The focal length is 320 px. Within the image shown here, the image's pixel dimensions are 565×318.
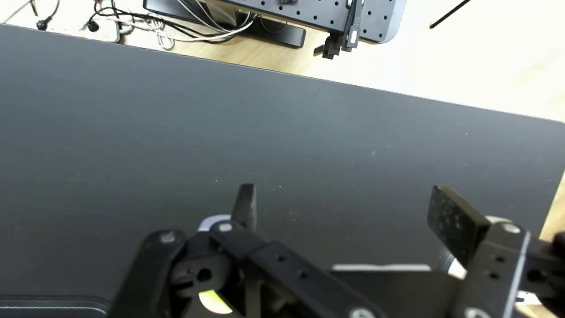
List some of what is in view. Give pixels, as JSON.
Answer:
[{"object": "mug", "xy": [213, 303]}]

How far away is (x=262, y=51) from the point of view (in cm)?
140.0

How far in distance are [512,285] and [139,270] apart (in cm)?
9.9

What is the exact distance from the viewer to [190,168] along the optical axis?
1.947 feet

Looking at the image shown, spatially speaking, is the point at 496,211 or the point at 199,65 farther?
the point at 496,211

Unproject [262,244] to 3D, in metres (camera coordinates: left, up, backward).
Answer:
(0.007, -0.026, -0.100)

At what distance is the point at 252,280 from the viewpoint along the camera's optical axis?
0.094 m

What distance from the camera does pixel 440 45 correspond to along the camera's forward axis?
1.512 m

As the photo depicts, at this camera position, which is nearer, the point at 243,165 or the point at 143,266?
the point at 143,266

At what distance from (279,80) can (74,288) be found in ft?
1.822

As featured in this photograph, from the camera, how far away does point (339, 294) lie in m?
0.075

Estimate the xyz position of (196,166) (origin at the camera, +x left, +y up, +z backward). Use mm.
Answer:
(161, -11, -594)

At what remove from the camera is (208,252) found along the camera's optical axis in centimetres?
11.1

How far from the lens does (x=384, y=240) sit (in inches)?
27.03

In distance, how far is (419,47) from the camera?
1501 millimetres

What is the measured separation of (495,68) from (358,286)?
186.0 cm

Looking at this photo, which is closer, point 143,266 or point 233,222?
point 143,266

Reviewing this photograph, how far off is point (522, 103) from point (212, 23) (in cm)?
155.2
